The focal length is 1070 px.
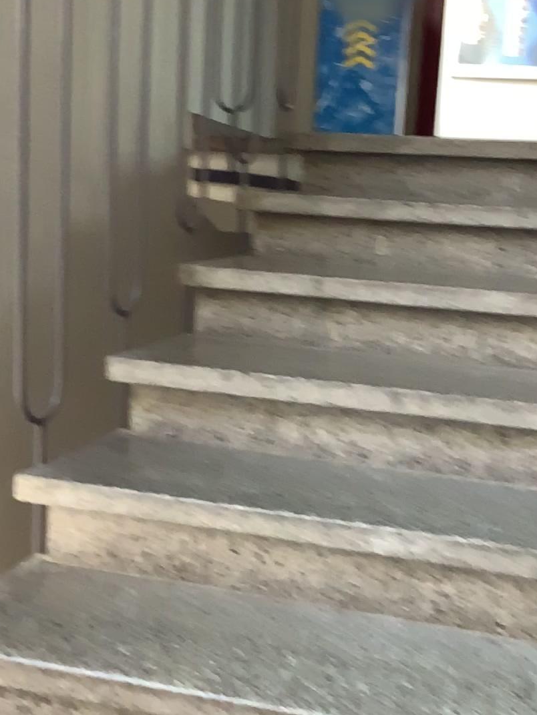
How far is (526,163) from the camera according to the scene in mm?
2645

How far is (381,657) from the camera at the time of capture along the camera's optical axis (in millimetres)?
1548

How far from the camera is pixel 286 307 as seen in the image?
2.35m

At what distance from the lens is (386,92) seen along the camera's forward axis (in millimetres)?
4741

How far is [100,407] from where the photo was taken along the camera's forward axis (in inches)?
96.5

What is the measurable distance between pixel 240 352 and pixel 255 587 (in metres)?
0.57

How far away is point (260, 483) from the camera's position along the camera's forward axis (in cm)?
182

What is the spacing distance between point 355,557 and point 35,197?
1.26 metres

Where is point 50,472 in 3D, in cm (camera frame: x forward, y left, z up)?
(191, 38, -20)

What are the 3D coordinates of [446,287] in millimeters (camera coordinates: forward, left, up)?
(2260, -376, 148)

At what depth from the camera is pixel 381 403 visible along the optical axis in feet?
6.41

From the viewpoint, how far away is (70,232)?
256 cm

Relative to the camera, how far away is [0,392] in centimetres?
226

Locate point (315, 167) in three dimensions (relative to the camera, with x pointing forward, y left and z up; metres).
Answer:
(2.74, -0.12, 0.48)
